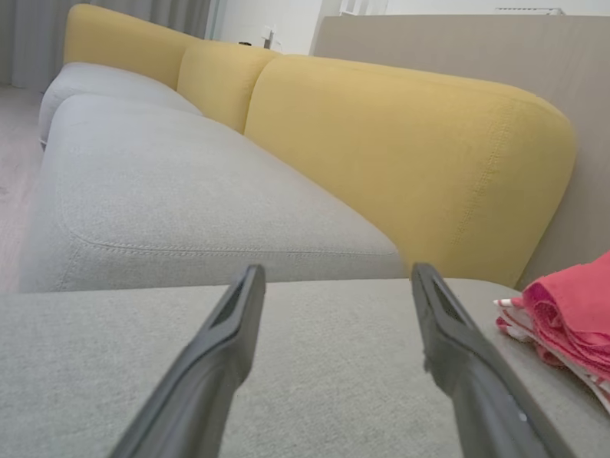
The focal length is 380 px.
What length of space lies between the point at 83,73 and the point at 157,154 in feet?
4.366

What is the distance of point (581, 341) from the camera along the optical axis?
0.278 meters

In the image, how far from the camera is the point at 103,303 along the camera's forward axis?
0.275m

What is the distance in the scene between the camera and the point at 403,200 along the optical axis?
762 mm

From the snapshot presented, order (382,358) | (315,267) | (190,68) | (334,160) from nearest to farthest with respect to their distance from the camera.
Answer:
(382,358), (315,267), (334,160), (190,68)

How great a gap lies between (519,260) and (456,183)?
25.9 cm

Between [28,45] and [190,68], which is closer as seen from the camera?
[190,68]

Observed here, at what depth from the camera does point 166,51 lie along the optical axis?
7.768 ft

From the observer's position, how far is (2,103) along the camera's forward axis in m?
2.233

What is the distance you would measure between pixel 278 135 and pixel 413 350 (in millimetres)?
1078

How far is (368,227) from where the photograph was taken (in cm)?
72.4

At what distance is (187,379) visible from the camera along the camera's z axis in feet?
0.228

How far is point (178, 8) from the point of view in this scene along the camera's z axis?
3.059 m

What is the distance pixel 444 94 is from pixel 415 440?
27.11 inches

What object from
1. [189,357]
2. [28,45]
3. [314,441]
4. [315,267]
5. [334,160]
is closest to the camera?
[189,357]

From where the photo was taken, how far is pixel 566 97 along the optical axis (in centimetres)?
80.3

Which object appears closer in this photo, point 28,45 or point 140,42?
point 140,42

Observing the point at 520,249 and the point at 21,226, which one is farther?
the point at 21,226

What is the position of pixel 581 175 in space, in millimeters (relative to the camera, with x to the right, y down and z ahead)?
(589, -115, 751)

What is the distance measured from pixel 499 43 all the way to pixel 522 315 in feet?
2.980

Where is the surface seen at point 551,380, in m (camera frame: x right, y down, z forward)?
(0.212, 0.131, 0.299)

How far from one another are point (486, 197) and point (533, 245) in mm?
224

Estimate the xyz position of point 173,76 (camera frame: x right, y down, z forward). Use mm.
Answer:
(-818, -948, 2432)
